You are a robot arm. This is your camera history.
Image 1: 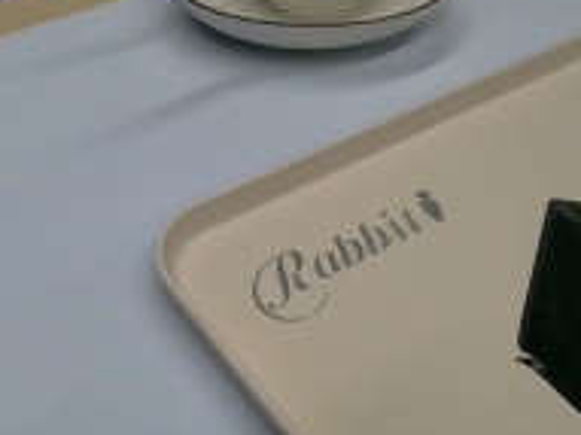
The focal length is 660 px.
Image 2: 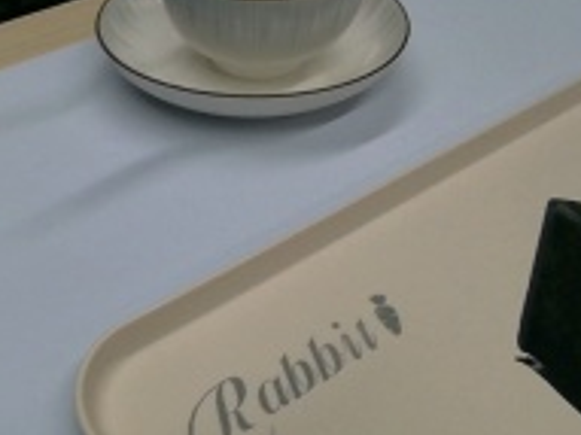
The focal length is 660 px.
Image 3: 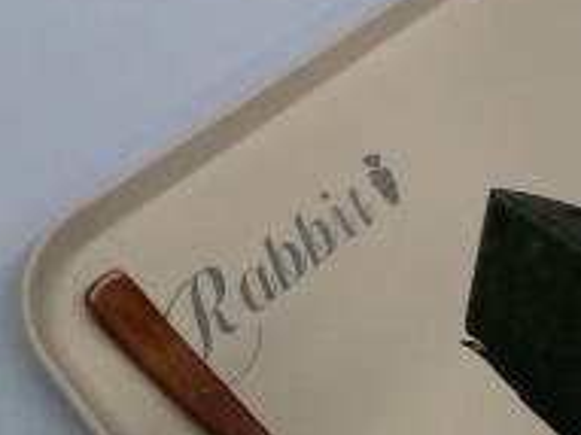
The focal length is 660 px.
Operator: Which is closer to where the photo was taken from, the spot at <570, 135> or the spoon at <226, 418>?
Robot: the spoon at <226, 418>
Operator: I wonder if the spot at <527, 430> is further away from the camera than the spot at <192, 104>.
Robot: no
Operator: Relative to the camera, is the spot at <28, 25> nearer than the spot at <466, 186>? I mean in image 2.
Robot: no
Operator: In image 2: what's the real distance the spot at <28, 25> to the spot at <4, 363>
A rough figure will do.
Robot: 0.33 metres
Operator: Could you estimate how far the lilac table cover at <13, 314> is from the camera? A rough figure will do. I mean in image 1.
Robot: 0.25 metres
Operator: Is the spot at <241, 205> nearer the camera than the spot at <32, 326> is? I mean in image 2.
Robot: no
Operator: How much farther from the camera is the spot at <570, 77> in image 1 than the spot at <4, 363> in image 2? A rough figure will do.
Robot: 0.16 metres
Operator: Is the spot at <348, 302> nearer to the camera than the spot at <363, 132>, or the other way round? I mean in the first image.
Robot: the spot at <348, 302>
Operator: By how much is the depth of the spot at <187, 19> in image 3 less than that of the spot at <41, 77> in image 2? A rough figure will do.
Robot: 0.13 metres
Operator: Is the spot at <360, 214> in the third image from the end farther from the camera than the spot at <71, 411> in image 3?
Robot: yes
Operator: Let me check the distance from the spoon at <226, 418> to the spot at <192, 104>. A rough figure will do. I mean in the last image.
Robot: 0.11 metres
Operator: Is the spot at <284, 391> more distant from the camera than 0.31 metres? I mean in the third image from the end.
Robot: no
